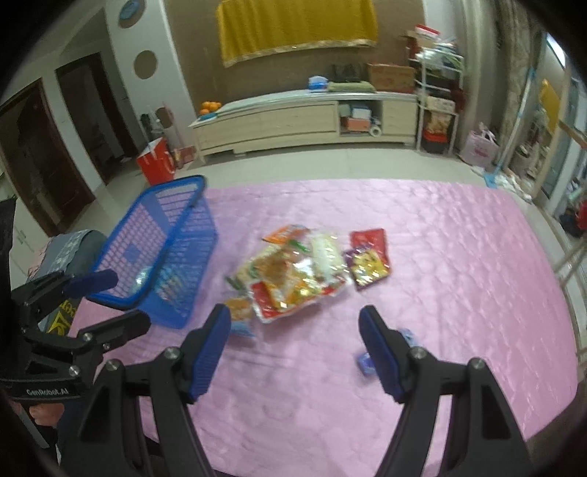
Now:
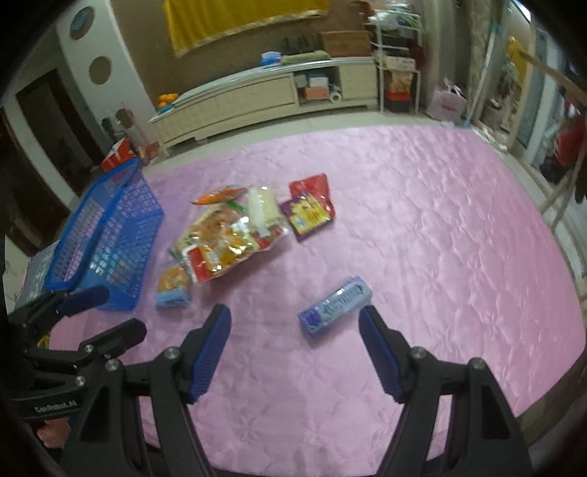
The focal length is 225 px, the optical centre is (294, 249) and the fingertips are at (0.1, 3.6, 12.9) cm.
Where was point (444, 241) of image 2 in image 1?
[474, 303]
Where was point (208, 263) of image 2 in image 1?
[273, 300]
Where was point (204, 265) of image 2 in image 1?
[269, 301]
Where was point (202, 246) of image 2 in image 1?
[266, 282]
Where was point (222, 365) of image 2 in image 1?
[280, 393]
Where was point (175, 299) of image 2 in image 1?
[238, 330]
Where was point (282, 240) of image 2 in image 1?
[345, 288]
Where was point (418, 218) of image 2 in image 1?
[456, 280]
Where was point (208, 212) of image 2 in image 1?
[272, 248]
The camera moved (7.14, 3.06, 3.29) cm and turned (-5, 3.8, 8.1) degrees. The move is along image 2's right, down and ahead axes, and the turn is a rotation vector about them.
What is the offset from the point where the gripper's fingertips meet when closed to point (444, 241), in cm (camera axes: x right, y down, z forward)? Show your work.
Match in image 1: (474, 303)
Lens distortion: too large to triangulate
Depth by eye ≈ 24.5 cm
Right of the camera ≈ 19.4 cm
Down from the camera ≈ -0.9 cm
From the fingertips = (right, down, depth) - fingertips = (19.4, -0.9, 24.5) - (0.1, 3.6, 12.9) = (19.3, -4.5, 11.6) cm
Would closing now pinch that exact spot? no
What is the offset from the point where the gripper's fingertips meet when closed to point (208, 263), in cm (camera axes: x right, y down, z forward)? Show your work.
Match in image 1: (273, 300)
Lens distortion: too large to triangulate
Depth by eye ≈ 27.8 cm
Right of the camera ≈ -11.3 cm
Down from the camera ≈ 1.9 cm
From the fingertips = (right, down, depth) - fingertips = (-11.3, 1.9, 27.8) - (0.1, 3.6, 12.9) = (-11.4, -1.7, 14.9) cm
Would closing now pinch that exact spot? no
